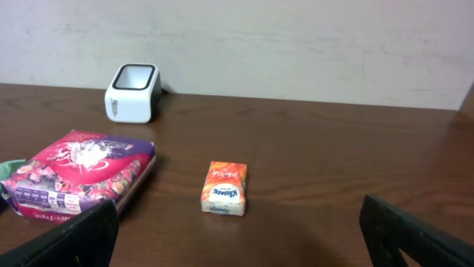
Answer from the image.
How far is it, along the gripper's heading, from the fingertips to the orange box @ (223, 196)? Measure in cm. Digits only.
15.7
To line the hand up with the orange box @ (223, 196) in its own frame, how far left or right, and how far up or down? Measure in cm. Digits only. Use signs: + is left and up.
(1.5, -11.8)
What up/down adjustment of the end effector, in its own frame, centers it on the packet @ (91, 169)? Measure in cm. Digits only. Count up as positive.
-8.2
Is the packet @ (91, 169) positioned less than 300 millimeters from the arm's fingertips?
Yes.
